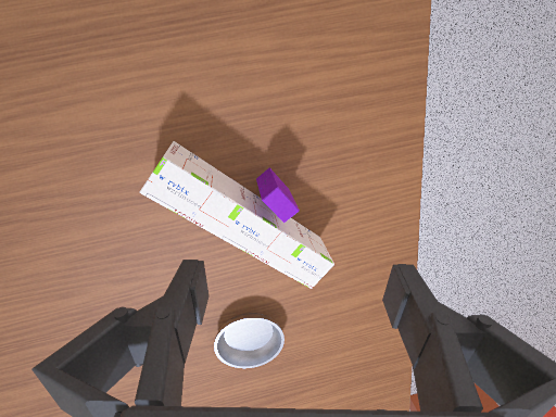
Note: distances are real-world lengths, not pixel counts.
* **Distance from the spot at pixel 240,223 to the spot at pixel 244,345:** 22 cm
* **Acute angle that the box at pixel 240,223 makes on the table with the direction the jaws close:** 37 degrees
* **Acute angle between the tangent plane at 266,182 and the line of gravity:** 0 degrees
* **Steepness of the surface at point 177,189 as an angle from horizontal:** 0 degrees
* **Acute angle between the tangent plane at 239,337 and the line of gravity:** 90 degrees
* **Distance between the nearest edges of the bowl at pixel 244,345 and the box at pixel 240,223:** 8 cm
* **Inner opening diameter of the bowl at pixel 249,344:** 8 cm
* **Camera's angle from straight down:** 27 degrees
